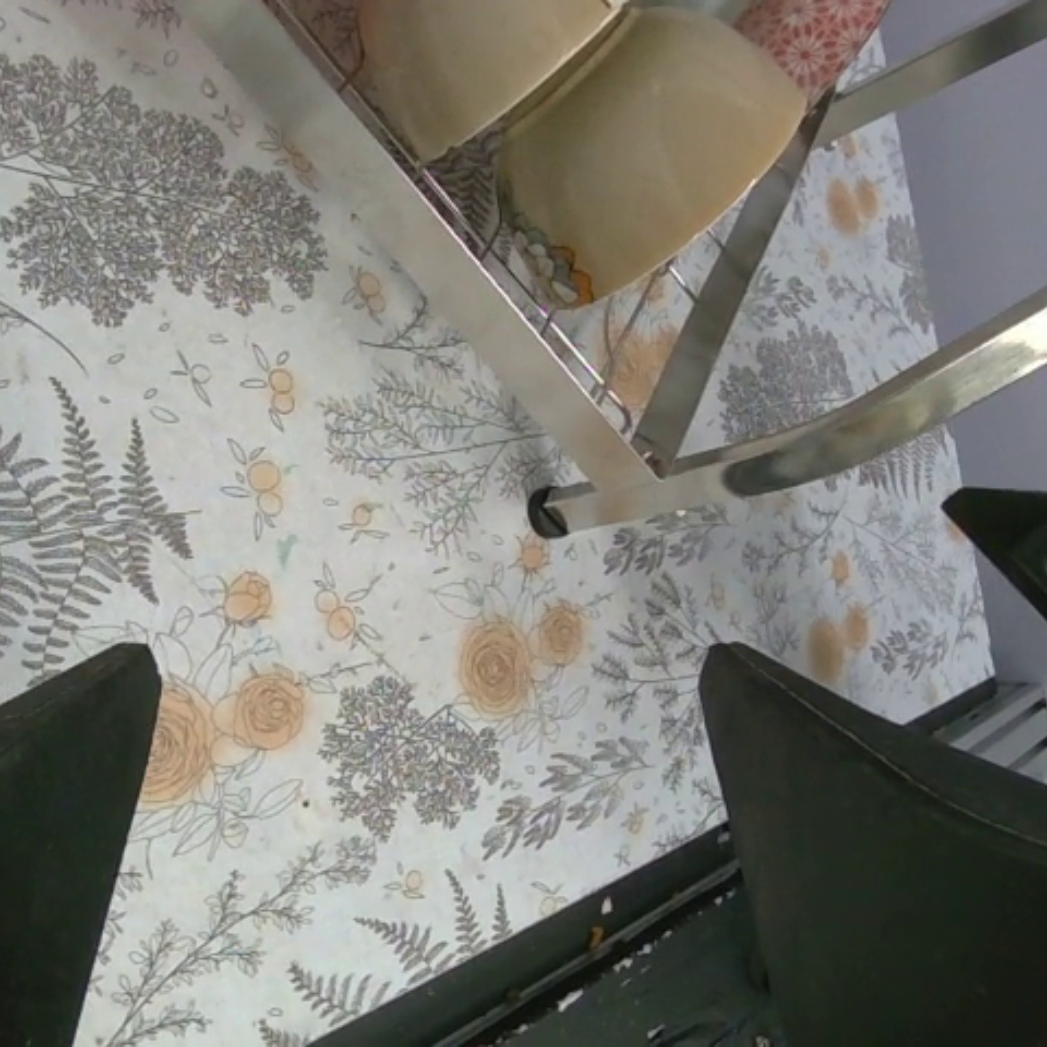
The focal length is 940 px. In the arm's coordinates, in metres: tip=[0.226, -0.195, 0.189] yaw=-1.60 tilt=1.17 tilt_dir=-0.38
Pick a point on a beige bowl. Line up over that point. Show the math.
Beige bowl: at (651, 140)
Going straight down, the gripper lands at: (69, 674)
Gap right in the image ≈ 0.127 m
Gap up in the image ≈ 0.168 m
Image right, in the arm's axes = (cos(yaw), sin(yaw)) = (cos(-1.60), sin(-1.60)) = (-0.029, -1.000)
Image up, in the arm's axes = (-sin(yaw), cos(yaw)) = (1.000, -0.029)
Move = gap right · image right + gap up · image up = 0.127 · (-0.029, -1.000) + 0.168 · (1.000, -0.029) = (0.164, -0.132) m
Goal = tip + move = (0.226, -0.195) + (0.164, -0.132) = (0.390, -0.327) m
Distance to move = √(0.164² + (-0.132)²) = 0.211 m
Already lined up (within 0.02 m)? 0.211 ≥ 0.02, so no
